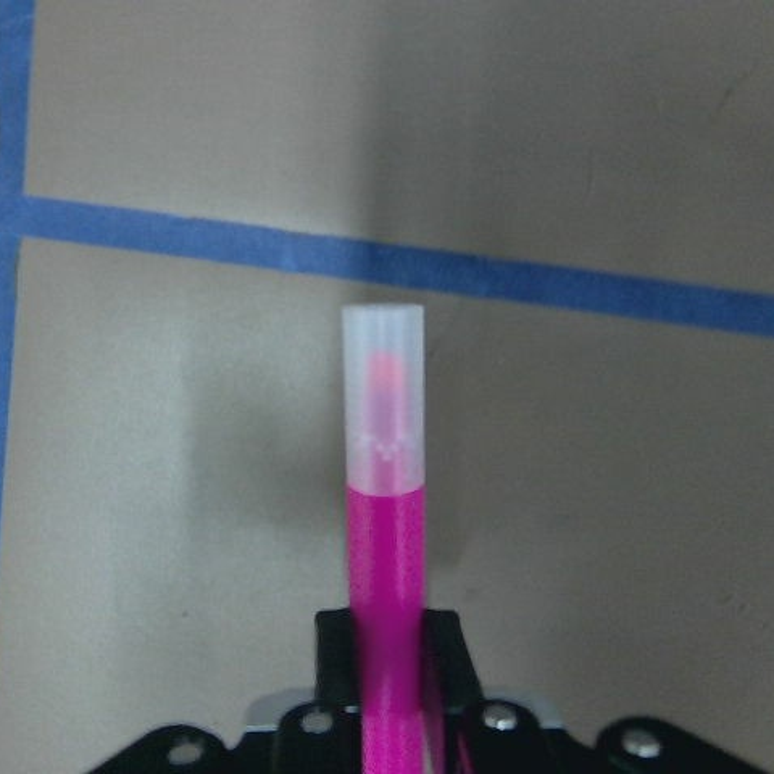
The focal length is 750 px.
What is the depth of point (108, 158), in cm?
19.0
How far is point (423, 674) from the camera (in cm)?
14.9
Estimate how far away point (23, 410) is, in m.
0.199
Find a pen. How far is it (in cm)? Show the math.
Pixel: (382, 334)
Edges: (348, 539), (422, 539)
Size in the image = 422 - 348 = 74 px
Actual size: about 1.5 cm
Distance from the camera = focal length * actual size / size in the image = 750 * 1.5 / 74 = 15.2 cm
